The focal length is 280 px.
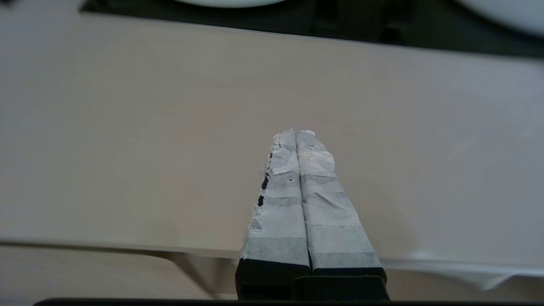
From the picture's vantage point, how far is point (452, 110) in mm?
327

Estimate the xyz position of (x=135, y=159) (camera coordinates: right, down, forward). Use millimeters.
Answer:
(-125, 2, 252)

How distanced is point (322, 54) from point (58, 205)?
32.6 cm

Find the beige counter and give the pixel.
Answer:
[127, 127]

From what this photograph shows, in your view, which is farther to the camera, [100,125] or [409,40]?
[409,40]

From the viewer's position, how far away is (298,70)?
33.9 centimetres

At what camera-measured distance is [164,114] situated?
28.3 cm

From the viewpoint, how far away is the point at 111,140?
260 mm

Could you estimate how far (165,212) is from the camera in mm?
228

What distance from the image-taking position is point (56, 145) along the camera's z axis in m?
0.250

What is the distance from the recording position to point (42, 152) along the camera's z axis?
245 millimetres

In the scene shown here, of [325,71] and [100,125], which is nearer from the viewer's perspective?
[100,125]

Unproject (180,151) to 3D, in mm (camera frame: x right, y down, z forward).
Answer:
(-87, -5, 261)

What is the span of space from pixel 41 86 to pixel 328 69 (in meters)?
0.319

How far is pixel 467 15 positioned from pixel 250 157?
43.7cm

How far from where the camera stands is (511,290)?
236mm

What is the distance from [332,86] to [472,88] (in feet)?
0.611

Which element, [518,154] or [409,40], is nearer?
[518,154]
